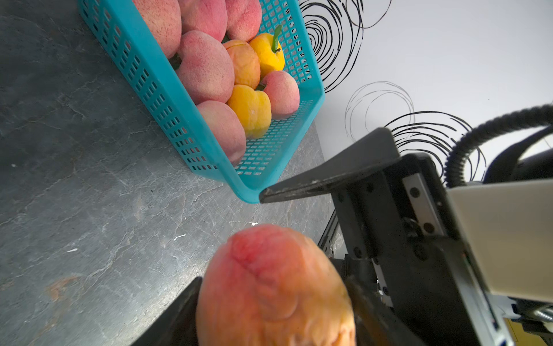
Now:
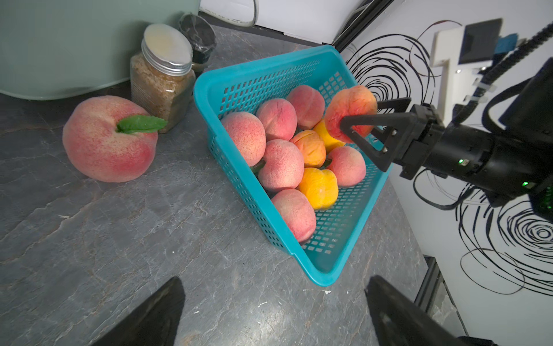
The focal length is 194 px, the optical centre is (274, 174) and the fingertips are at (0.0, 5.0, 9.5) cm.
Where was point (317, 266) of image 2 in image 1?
[246, 184]
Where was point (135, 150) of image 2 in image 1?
out of view
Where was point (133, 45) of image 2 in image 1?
out of view
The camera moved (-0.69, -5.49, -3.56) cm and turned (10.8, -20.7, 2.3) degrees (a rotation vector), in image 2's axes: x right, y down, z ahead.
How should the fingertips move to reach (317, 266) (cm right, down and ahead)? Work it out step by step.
In image 1: (246, 184)
Lens distortion: small, but non-square pixels can throw off triangulation
Depth by eye ≈ 23.7 cm
Right of the camera ≈ 5.3 cm
Down from the camera ≈ 10.5 cm
From the fingertips = (right, down, depth) − fingertips = (5.3, 10.5, 23.7) − (0.0, 5.0, 9.5) = (5.3, 5.5, 14.2) cm
If I closed now, would that point be between the fingertips? no
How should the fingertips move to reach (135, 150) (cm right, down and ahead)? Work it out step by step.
In image 1: out of view, so can't triangulate
Depth by eye ≈ 18.5 cm
Right of the camera = (x − centre x) × depth / focal length = (135 − 274) × 18.5 / 194 = -13.3 cm
Down from the camera = (y − centre y) × depth / focal length = (150 − 174) × 18.5 / 194 = -2.3 cm
From the fingertips = (right, down, depth) − fingertips = (-13.3, -2.3, 18.5) − (0.0, 5.0, 9.5) = (-13.3, -7.3, 9.0) cm
If I closed now, would that point be between the fingertips? no
